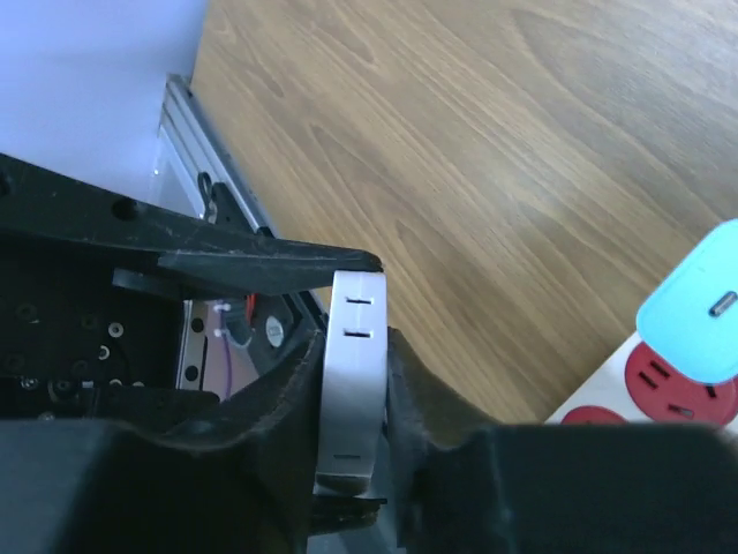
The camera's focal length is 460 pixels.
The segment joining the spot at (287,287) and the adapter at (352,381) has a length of 5.4 centimetres.
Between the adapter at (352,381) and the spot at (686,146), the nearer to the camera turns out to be the adapter at (352,381).
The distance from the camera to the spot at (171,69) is 56.8 centimetres.
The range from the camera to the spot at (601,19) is 19.5 centimetres.
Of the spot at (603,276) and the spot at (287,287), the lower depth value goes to the spot at (287,287).
